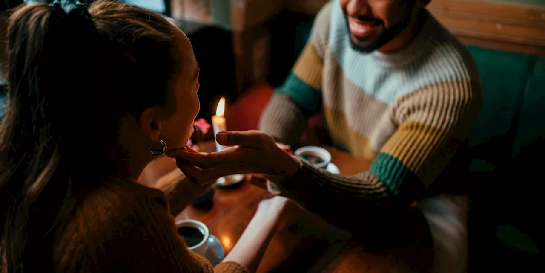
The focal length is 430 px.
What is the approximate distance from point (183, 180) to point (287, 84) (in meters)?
0.67

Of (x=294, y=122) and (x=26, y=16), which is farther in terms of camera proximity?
(x=294, y=122)

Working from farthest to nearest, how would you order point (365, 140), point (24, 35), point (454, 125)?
1. point (365, 140)
2. point (454, 125)
3. point (24, 35)

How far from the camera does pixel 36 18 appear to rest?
624 mm

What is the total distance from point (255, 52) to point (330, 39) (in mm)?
890

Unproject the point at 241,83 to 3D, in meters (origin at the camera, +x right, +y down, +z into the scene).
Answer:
(-0.18, -0.30, 2.46)

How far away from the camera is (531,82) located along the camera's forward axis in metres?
1.75

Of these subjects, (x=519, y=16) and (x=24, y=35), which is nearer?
(x=24, y=35)

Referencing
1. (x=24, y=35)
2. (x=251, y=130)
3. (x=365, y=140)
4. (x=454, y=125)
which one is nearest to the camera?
(x=24, y=35)

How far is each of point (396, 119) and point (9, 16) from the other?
41.5 inches

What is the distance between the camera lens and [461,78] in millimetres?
1219

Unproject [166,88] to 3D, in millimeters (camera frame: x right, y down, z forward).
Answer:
(-190, -85, 768)

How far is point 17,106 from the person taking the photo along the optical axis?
0.66 meters

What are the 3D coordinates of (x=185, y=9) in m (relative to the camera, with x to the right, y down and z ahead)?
(-0.48, -0.70, 2.36)

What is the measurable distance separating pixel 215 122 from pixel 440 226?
0.66 meters

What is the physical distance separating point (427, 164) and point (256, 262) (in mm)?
540

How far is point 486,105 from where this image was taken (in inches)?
72.5

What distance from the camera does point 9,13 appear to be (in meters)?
0.71

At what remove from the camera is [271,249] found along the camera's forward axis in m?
1.01

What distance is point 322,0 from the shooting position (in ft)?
7.34

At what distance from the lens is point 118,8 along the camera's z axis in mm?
741

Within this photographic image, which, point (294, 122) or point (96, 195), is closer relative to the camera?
point (96, 195)

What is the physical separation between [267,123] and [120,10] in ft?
2.85
